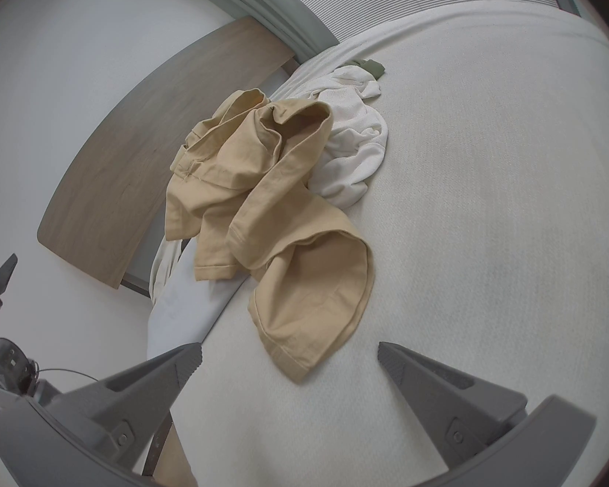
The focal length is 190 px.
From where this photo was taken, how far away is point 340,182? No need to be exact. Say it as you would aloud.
Fifteen centimetres
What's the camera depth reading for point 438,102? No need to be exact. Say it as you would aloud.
Fourteen centimetres
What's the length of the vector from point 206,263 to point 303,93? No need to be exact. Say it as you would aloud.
Twenty-five centimetres
